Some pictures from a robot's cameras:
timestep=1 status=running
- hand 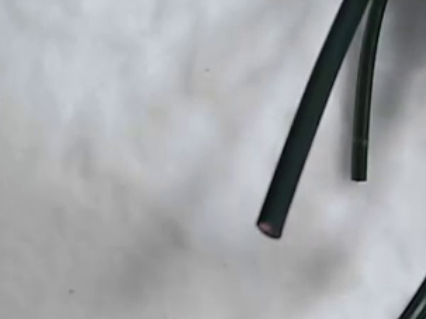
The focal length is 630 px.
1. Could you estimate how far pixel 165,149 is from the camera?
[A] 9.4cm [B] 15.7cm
B
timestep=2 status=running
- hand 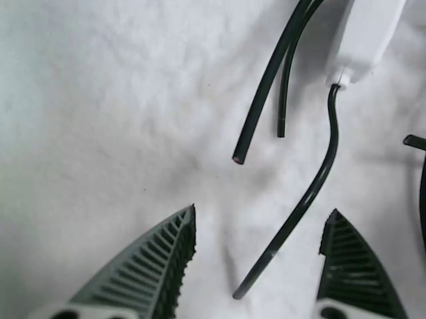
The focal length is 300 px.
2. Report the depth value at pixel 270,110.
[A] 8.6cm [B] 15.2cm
B
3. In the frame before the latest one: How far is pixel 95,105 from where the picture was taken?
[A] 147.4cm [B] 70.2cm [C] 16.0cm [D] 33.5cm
C
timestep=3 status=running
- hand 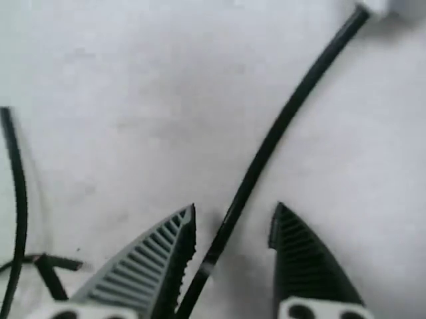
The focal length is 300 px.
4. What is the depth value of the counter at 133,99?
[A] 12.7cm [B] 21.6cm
A
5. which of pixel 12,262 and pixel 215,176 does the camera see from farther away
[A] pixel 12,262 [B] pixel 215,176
A
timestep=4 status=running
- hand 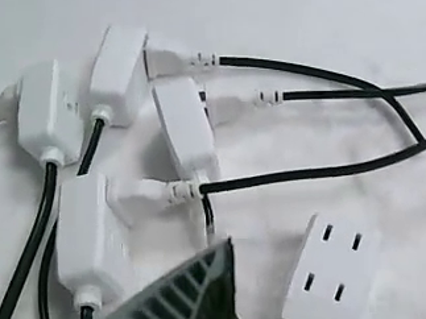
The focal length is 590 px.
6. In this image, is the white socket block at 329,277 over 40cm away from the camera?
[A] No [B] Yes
A
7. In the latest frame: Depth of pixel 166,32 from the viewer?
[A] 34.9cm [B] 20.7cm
A
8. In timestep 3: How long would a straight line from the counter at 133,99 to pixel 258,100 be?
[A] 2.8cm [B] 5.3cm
B
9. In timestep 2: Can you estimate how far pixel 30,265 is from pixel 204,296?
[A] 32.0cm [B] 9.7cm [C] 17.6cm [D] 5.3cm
B
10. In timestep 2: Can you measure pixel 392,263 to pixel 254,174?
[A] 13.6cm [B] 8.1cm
B
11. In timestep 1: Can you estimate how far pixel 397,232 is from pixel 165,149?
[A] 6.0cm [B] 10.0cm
A
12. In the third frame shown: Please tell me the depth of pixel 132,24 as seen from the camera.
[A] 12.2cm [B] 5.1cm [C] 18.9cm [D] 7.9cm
A
